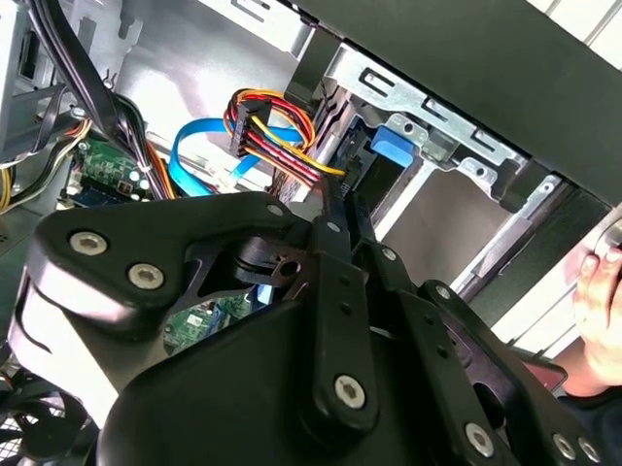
what is distance of the point at 118,267 to the camera
A rough figure will do. Spell it out.
seven centimetres
Which one is more in the foreground, the point at 602,367 or the point at 489,193?
the point at 489,193
Which is the more faraway one, the point at 48,109 or the point at 417,147?
the point at 48,109
Now find how far the point at 69,57 is from the point at 417,147. A rough figure will do. Spell it out.
fifteen centimetres
